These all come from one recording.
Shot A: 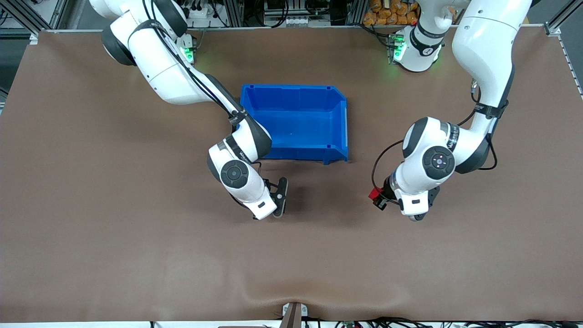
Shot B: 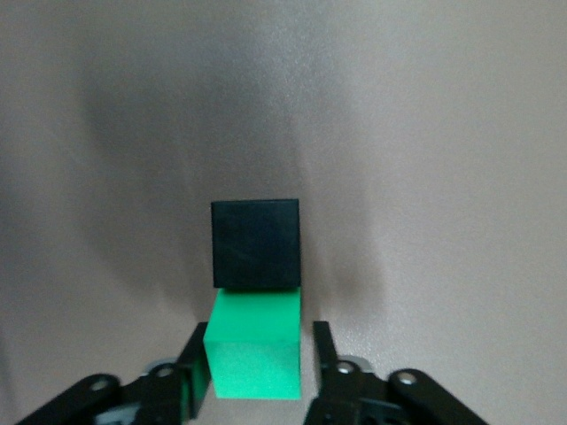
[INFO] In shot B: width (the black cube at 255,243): 3.3 cm
